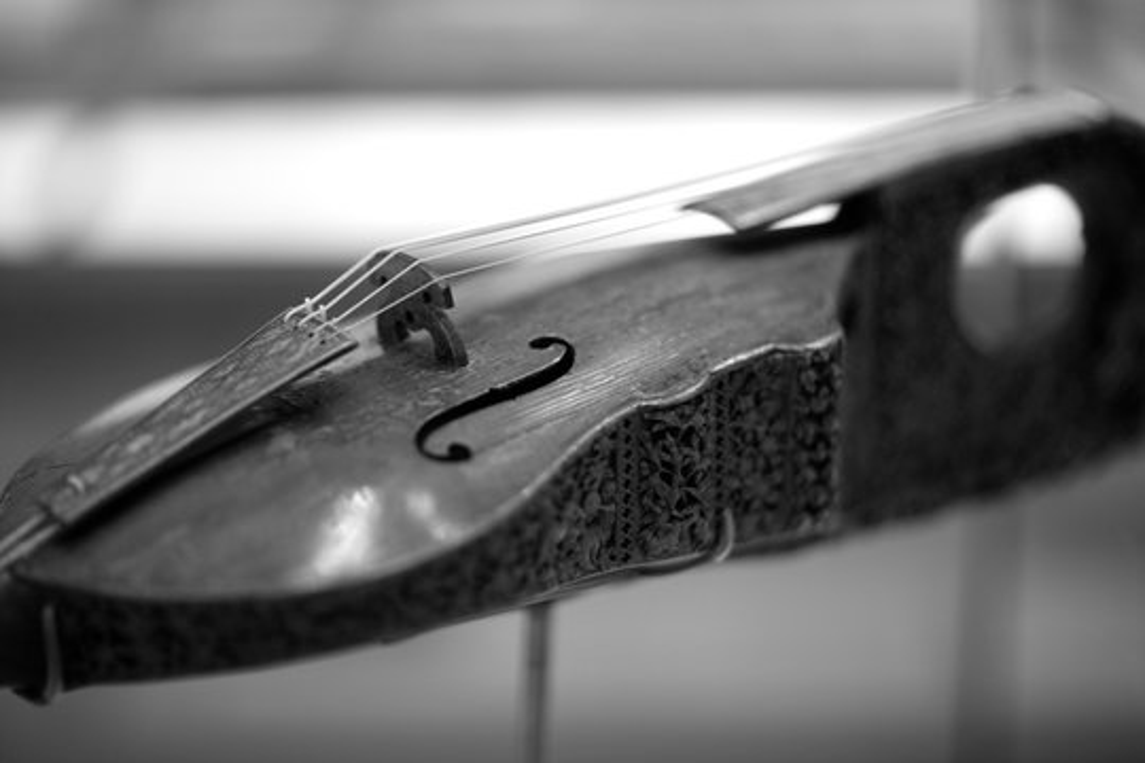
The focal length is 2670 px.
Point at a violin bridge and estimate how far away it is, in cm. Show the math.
Location: (416, 308)
Edges: (380, 253), (456, 367)
Span in pixels = √((456 - 380)² + (367 - 253)²) = 137 px
Actual span ≈ 3.8 cm
Depth = focal length · actual span / span in pixels = 2670 · 3.8 / 137 = 74.1 cm
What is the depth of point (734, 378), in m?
0.751
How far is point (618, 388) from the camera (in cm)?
73.1
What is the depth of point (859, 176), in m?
0.816
